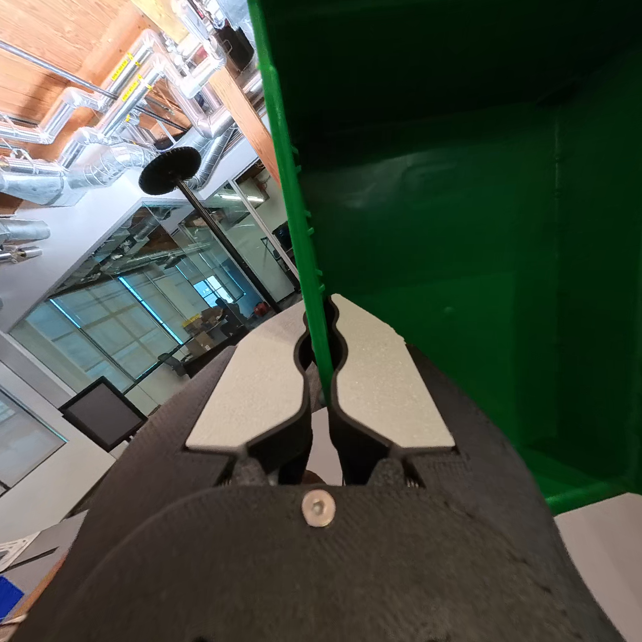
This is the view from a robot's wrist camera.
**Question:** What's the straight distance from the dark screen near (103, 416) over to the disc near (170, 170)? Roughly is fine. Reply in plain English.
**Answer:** I get 55 inches.

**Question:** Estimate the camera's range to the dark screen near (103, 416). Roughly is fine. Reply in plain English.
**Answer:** That's 52 inches.

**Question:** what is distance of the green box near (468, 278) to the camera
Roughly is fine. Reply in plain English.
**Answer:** That's 7 inches.

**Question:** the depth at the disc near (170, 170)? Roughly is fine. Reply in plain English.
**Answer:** That's 63 inches.

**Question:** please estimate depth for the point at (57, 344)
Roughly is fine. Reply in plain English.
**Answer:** Estimated at 166 inches.

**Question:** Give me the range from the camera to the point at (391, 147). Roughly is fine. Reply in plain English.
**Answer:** It's about 7 inches away.

